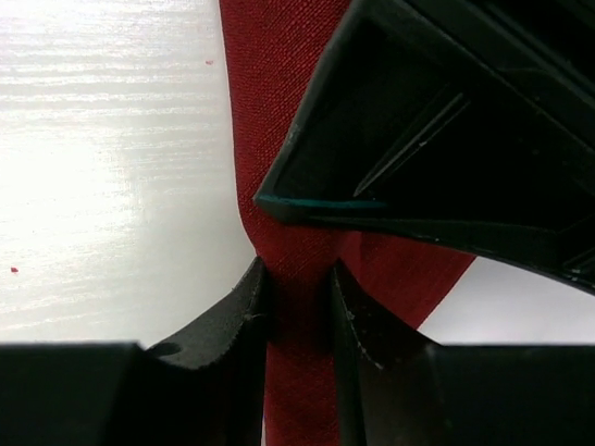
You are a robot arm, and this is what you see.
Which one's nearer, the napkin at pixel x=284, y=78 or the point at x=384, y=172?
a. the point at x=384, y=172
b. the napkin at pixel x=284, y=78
a

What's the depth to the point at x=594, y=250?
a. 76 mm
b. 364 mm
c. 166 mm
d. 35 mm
a

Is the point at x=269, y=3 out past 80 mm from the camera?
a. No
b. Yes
b

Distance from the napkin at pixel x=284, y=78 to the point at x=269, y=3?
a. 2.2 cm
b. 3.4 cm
a

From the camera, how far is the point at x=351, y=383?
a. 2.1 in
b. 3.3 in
b

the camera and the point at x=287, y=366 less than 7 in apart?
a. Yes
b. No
a

